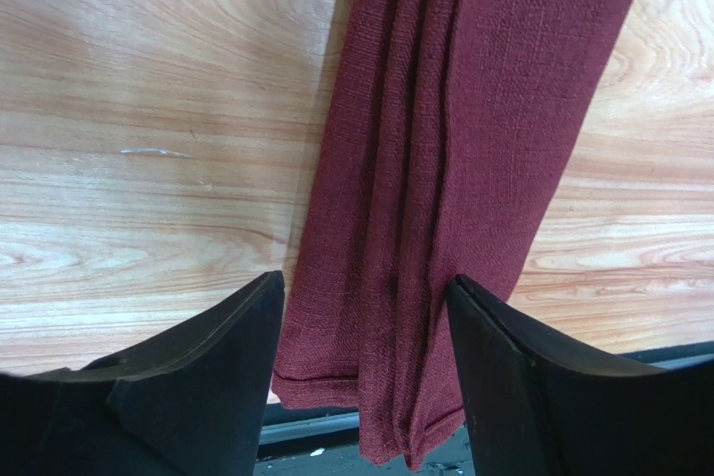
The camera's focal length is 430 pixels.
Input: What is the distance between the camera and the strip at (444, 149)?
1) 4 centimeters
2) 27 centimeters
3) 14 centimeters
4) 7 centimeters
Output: 3
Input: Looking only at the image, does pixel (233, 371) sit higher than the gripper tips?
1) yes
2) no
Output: 2
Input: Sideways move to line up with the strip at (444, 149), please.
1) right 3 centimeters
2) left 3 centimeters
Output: 1
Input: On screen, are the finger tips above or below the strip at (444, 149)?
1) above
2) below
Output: 2
